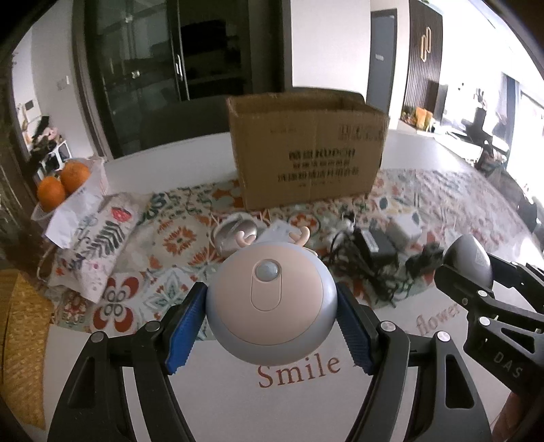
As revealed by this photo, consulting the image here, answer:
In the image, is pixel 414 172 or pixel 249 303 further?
pixel 414 172

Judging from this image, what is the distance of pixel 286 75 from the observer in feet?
3.61

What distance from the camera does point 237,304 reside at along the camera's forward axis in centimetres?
9.2

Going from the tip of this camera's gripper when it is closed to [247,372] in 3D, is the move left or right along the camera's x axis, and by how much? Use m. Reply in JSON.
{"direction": "left", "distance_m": 0.021}

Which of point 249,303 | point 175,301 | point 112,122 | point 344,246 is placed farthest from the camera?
point 112,122

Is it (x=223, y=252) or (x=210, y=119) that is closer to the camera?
(x=223, y=252)

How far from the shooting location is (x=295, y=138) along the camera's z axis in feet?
0.80

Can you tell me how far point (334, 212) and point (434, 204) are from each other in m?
0.24

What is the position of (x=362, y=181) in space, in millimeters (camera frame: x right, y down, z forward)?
(157, -83, 321)

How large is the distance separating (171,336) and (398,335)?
0.289 ft

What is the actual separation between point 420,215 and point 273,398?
363mm

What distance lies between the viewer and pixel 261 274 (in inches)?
3.87

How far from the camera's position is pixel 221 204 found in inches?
13.40

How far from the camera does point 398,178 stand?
0.39m

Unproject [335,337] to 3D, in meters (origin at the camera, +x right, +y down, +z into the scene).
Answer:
(0.067, 0.109, 0.189)

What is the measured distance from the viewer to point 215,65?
1.16 m

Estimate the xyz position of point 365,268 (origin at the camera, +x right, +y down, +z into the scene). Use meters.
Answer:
(0.107, 0.041, 0.214)

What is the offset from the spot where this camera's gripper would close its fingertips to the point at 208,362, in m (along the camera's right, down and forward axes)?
(-0.061, 0.097, 0.043)

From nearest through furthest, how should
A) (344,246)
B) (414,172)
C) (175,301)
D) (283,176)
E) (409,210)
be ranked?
(175,301) < (344,246) < (283,176) < (409,210) < (414,172)

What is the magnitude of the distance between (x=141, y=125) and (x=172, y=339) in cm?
78.3

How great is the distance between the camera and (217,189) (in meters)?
0.37

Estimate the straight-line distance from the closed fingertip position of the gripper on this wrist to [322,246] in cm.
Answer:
15.9

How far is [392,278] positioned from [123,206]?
0.40 metres

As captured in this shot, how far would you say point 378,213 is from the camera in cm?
31.5

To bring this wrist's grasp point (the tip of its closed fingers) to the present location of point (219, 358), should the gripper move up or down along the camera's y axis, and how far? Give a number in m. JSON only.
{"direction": "down", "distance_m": 0.093}

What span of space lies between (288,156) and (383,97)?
332.1cm

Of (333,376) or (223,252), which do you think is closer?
(333,376)
